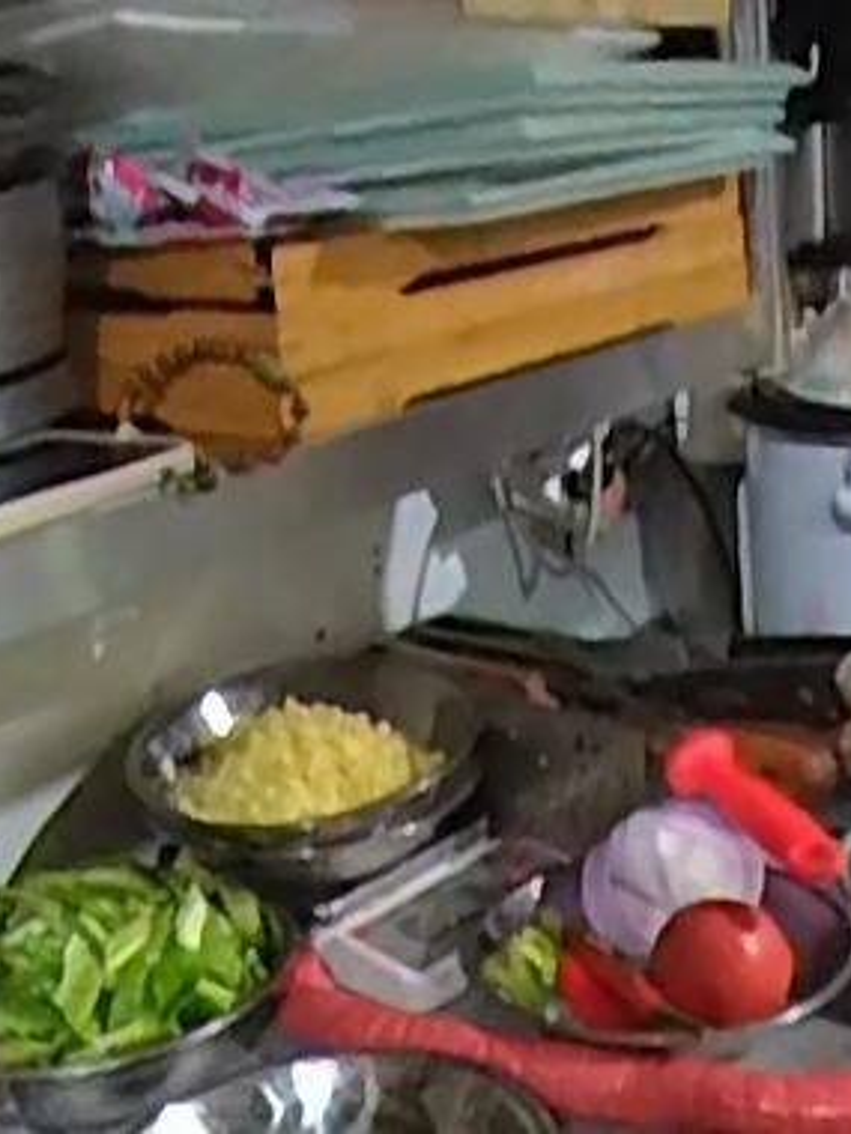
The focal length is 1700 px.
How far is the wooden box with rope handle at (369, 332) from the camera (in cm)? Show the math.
Opposite edges: (73, 358), (749, 285)
Physical size ≈ 33.3 cm
Size in pixels = √((749 − 73)² + (358 − 285)²) = 680 px
Distance from the camera = focal length × physical size / size in pixels = 1700 × 33.3 / 680 = 83.2 cm
